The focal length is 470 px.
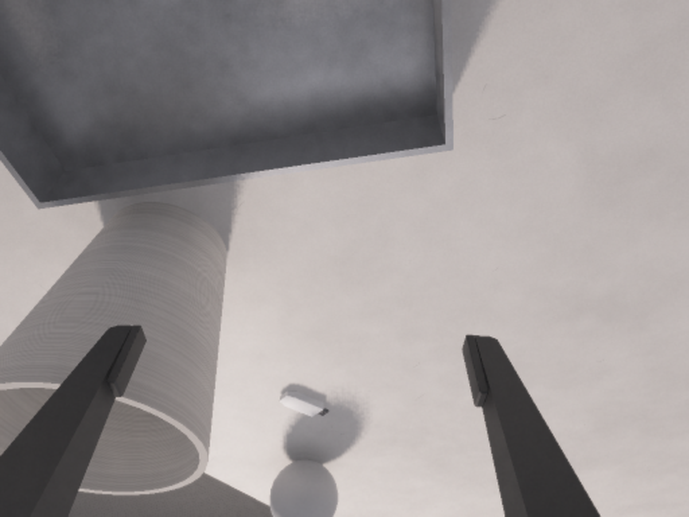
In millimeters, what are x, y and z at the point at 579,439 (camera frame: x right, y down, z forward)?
(188, 145, 379)

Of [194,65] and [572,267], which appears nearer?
[194,65]

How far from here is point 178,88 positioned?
17.9 cm

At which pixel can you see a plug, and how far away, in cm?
[303,404], 33.5 cm

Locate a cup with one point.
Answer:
(175, 368)

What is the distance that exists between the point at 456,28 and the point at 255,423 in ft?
1.01

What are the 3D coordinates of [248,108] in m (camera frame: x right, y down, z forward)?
(-0.038, -0.059, 0.185)

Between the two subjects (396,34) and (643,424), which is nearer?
(396,34)

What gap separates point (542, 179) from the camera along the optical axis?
0.688 feet

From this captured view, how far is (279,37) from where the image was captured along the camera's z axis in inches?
6.55

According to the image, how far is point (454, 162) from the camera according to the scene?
204 millimetres

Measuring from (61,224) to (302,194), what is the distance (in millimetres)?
120

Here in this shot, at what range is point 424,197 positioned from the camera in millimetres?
217

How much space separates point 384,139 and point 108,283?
115mm

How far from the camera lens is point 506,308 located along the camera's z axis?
10.63 inches

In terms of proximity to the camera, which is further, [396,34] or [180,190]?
[180,190]

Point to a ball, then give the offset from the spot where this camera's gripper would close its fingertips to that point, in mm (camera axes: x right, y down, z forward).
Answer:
(304, 492), offset (-19, 160, 232)

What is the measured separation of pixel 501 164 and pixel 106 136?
0.17 metres

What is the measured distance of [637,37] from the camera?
0.17 meters

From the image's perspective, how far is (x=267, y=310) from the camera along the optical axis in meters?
0.27
